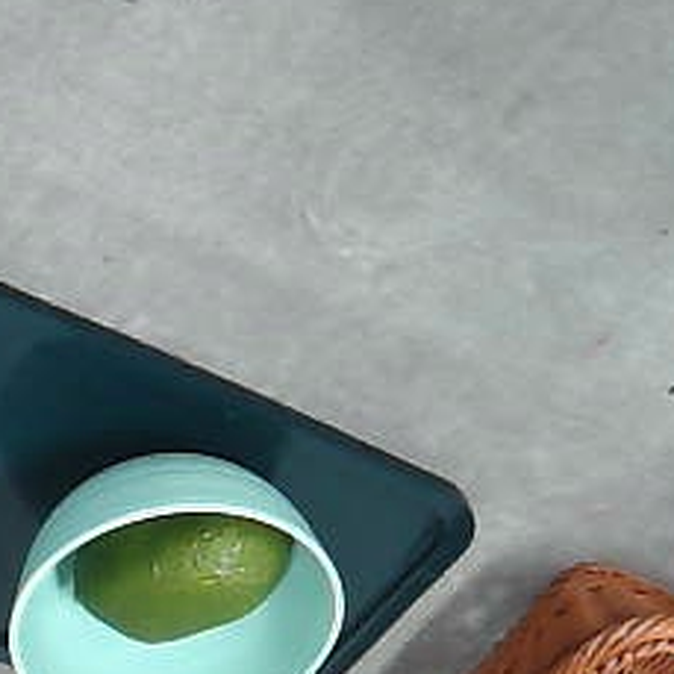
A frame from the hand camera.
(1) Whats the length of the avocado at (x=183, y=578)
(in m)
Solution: 0.079
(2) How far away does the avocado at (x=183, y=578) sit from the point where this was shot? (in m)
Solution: 0.468
